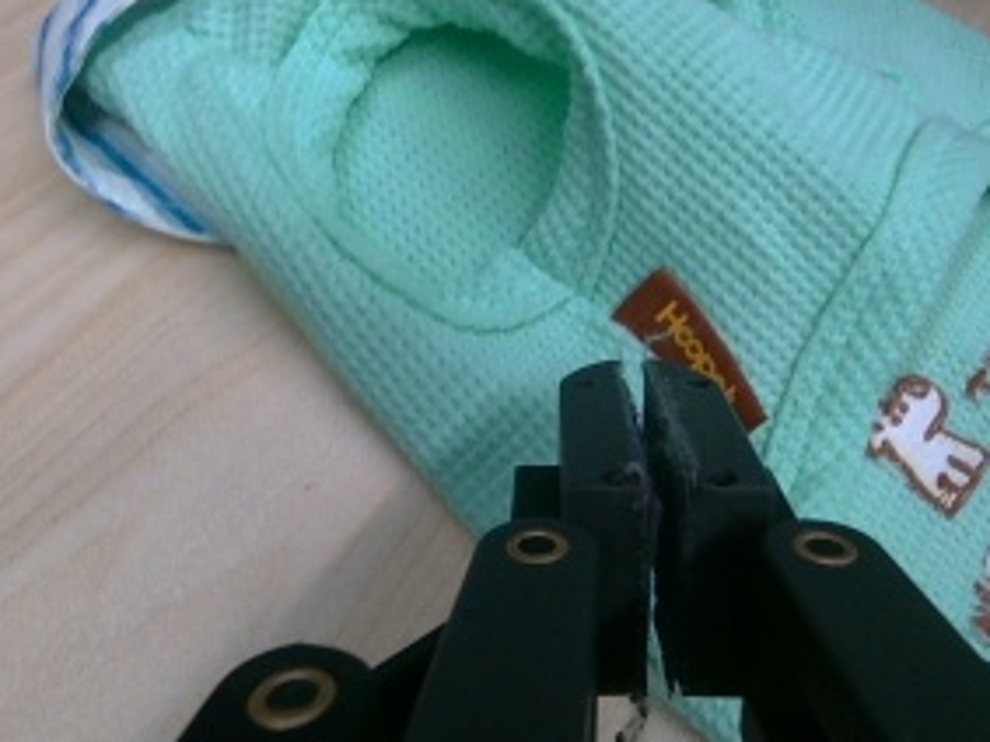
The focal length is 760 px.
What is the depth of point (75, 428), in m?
0.122
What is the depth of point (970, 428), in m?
0.120
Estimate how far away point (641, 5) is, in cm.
11.0
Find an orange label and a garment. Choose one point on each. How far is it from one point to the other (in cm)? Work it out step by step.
Orange label: at (690, 344), depth ≈ 11.1 cm
Garment: at (806, 183), depth ≈ 10.4 cm
Difference across the image ≈ 2.6 cm
Depth difference = 11.1 - 10.4 = 0.7 cm
Distance = sqrt(difference across the image^2 + depth difference^2) = sqrt(2.6^2 + 0.7^2) = 2.7 cm
